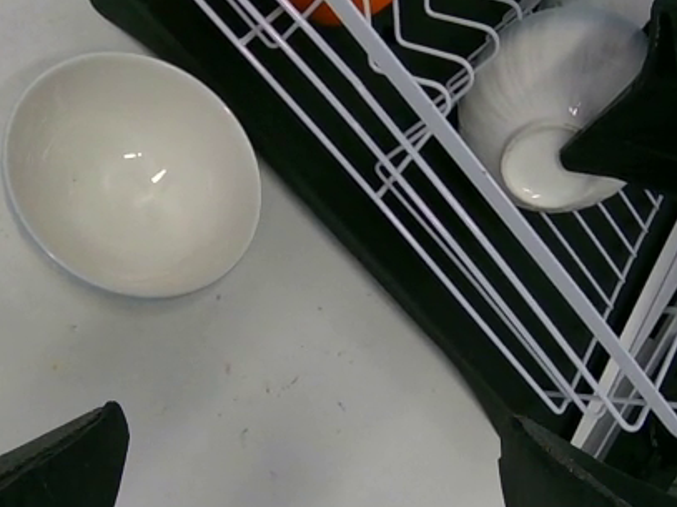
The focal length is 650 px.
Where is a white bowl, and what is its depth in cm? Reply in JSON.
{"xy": [130, 167], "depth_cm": 34.7}
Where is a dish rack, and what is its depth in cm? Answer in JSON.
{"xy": [559, 338], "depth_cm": 41.2}
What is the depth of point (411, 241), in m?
0.38
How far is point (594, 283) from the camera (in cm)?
46.8
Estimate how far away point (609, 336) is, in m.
0.33
